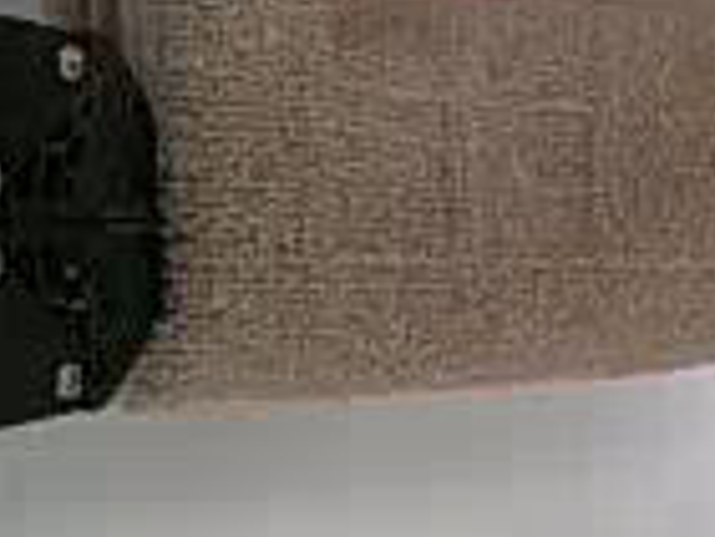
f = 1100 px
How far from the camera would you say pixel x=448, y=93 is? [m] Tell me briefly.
Seen from the camera, pixel x=448, y=93 lies at a depth of 0.191 meters.
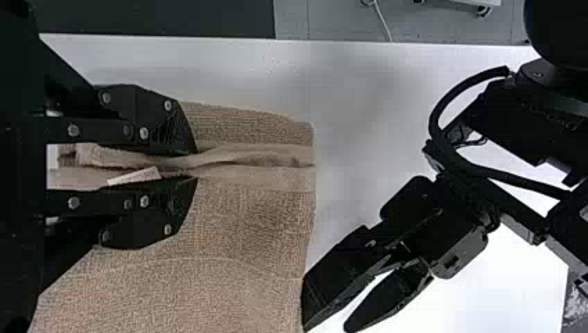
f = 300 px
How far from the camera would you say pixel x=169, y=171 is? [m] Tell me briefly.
Seen from the camera, pixel x=169, y=171 lies at a depth of 0.204 meters.
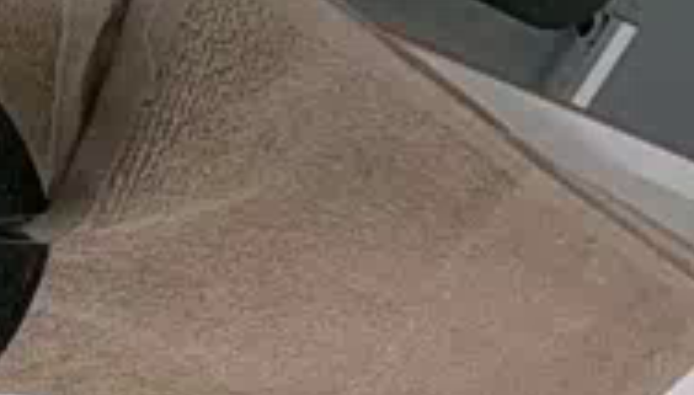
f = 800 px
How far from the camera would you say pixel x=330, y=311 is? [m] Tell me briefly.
Seen from the camera, pixel x=330, y=311 lies at a depth of 0.322 meters.
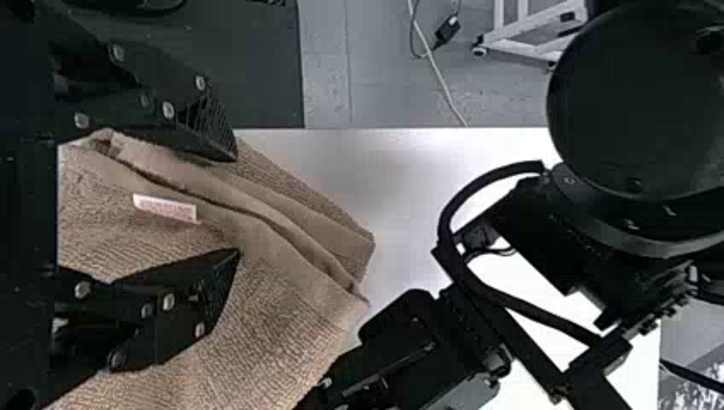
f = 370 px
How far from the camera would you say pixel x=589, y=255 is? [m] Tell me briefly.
Seen from the camera, pixel x=589, y=255 lies at a depth of 0.187 meters.
